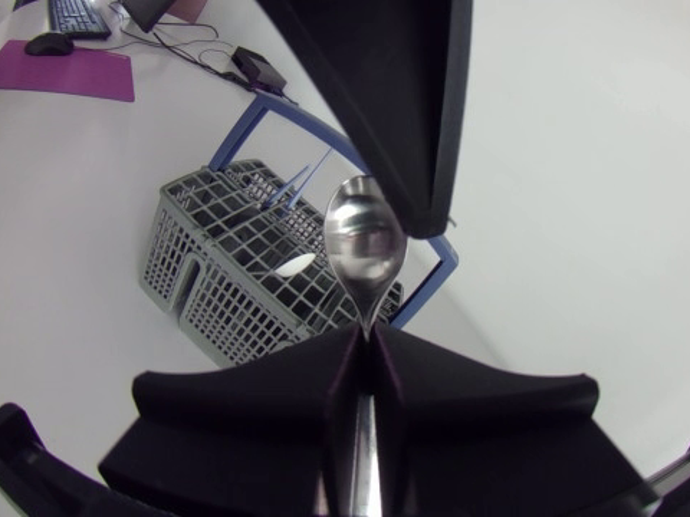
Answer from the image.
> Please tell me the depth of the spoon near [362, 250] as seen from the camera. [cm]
That's 9.8 cm.
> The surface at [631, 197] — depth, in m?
The surface at [631, 197] sits about 0.457 m away.
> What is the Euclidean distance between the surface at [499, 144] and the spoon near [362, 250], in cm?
Somewhere around 66.9 cm.
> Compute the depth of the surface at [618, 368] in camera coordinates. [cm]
I'd say 48.4 cm.
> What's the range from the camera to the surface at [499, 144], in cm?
The camera is 62.6 cm from the surface at [499, 144].
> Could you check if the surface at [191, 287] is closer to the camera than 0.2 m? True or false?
False.
